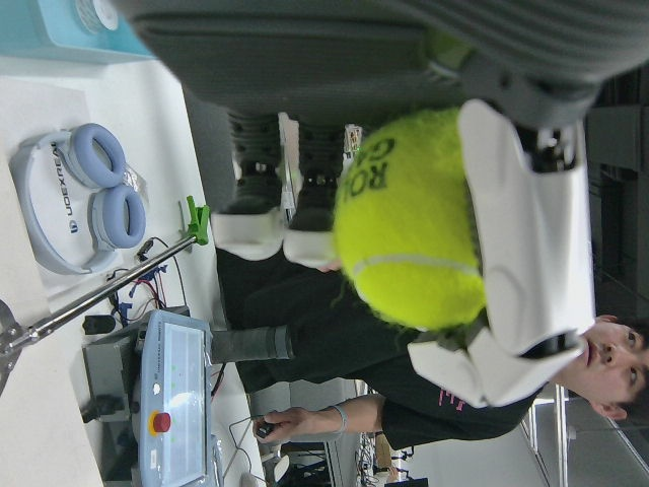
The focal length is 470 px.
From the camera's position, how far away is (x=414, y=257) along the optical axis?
107 mm

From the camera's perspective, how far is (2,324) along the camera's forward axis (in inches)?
18.26

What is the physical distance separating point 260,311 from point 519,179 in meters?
1.106

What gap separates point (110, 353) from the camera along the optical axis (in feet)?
2.295

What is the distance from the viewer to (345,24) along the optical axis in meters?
0.076

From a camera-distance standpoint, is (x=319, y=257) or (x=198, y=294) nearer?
(x=319, y=257)

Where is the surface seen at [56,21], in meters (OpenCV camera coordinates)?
(-0.399, -0.325, 0.690)

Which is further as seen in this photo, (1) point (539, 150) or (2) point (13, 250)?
(2) point (13, 250)

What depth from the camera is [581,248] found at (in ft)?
0.286

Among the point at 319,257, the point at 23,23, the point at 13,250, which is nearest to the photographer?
the point at 319,257

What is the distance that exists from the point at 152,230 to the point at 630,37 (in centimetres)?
95.6

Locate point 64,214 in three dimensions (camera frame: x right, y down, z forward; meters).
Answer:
(-0.348, -0.036, 0.622)

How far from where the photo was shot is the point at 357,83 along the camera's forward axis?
89mm

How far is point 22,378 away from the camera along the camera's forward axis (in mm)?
497

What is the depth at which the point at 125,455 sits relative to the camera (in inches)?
29.67

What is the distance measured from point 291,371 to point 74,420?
2.134ft

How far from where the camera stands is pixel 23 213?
54.4 cm

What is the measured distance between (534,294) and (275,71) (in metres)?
0.063

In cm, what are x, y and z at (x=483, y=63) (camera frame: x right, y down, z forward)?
(2.5, -2.9, 7.6)

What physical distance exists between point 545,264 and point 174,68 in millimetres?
78

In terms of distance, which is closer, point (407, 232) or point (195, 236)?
point (407, 232)

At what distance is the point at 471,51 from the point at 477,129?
1.3cm

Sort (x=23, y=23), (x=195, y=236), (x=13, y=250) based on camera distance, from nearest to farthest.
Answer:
(x=13, y=250)
(x=23, y=23)
(x=195, y=236)
